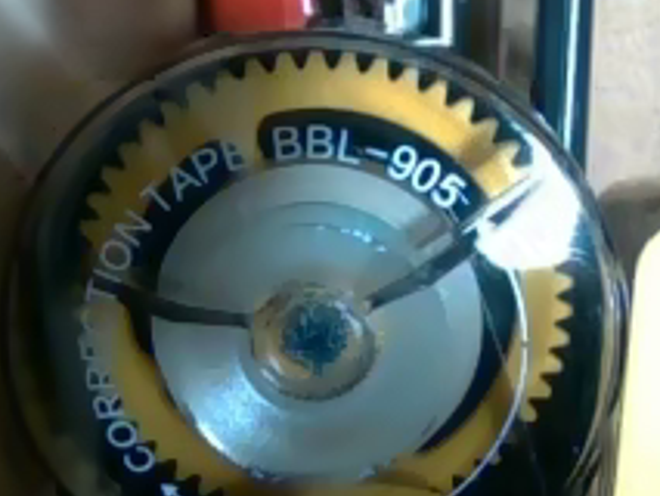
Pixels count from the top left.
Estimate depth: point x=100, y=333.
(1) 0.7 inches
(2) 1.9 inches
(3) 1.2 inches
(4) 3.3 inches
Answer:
4
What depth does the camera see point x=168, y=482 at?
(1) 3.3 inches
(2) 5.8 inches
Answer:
1
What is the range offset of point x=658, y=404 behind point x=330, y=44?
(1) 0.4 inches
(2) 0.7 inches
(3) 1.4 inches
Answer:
3
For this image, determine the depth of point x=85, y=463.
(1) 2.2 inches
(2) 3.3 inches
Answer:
2
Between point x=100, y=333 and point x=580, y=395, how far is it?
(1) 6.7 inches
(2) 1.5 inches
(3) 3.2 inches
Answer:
2
